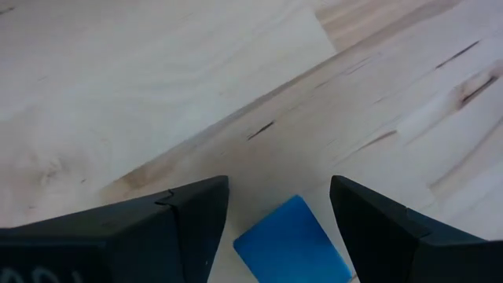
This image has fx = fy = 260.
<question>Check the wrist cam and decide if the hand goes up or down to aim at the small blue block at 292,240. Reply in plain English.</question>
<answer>Go down.</answer>
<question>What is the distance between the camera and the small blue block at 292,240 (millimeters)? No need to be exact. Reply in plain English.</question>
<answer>Estimated at 100 millimetres.</answer>
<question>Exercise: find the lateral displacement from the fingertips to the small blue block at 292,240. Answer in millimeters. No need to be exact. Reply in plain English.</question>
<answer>Just about 5 millimetres to the right.</answer>
